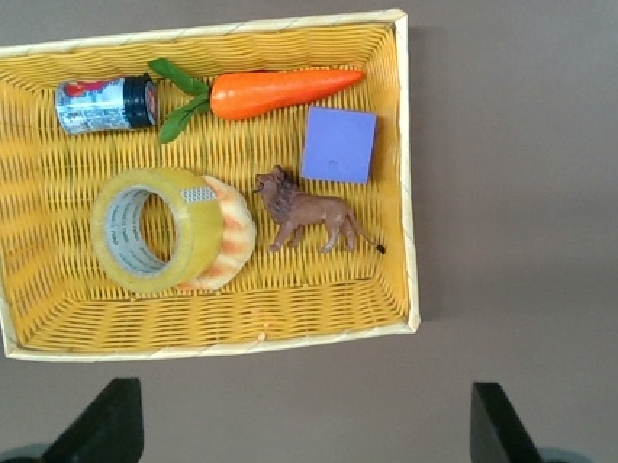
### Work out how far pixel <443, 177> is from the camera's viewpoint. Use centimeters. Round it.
55 centimeters

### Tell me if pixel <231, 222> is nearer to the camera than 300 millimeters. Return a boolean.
False

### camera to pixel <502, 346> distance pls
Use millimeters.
589 millimeters

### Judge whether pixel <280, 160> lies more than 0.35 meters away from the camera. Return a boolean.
True

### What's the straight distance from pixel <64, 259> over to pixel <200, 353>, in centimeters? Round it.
18 centimeters

